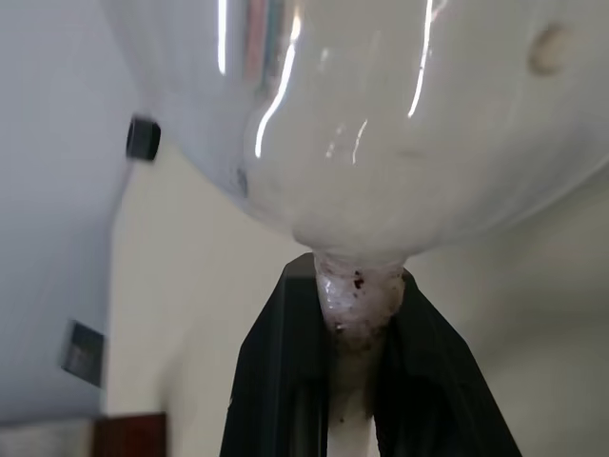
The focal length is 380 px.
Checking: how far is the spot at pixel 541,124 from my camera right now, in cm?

approximately 6.4 cm

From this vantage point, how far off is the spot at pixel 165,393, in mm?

approximately 348 mm

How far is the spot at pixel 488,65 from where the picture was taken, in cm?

approximately 6.0 cm

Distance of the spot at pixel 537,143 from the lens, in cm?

approximately 7.3 cm

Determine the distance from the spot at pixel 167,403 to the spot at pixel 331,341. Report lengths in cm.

approximately 33.2 cm

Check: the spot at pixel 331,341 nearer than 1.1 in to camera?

no

